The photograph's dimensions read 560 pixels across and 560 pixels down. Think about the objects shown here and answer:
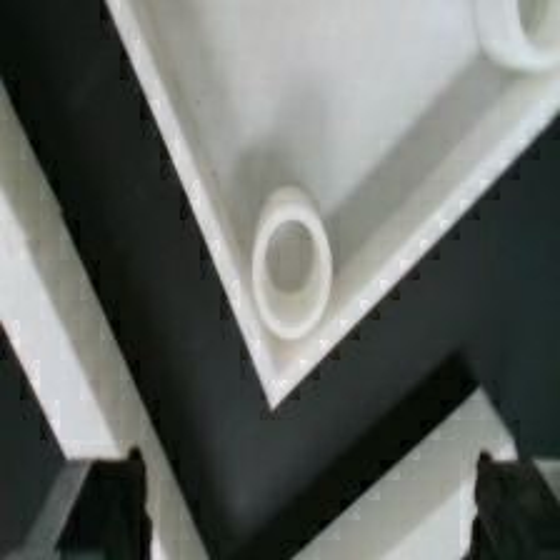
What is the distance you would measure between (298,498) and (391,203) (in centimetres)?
9.9

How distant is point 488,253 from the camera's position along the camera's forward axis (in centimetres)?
19.4

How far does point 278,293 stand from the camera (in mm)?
184

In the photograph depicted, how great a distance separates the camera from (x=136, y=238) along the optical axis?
0.18 m

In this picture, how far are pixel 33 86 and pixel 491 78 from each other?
7.95 inches

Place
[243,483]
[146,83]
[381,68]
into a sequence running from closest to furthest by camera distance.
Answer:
1. [146,83]
2. [381,68]
3. [243,483]

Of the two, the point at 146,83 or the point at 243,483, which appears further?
the point at 243,483

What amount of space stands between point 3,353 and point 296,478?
0.15m

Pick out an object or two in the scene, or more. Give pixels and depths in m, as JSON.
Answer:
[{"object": "round socket", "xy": [293, 263], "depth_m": 0.187}]

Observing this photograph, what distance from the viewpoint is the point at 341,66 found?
6.93 inches

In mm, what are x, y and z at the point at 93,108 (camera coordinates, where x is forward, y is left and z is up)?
(173, 83, 41)

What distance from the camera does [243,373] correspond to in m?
0.20

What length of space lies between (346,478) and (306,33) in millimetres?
128

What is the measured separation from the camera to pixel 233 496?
8.19 inches

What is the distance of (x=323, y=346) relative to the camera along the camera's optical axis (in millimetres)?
171

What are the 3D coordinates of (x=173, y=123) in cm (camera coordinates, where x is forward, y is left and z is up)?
(15.2, 4.2, 3.3)

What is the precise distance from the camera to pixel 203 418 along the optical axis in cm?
20.0
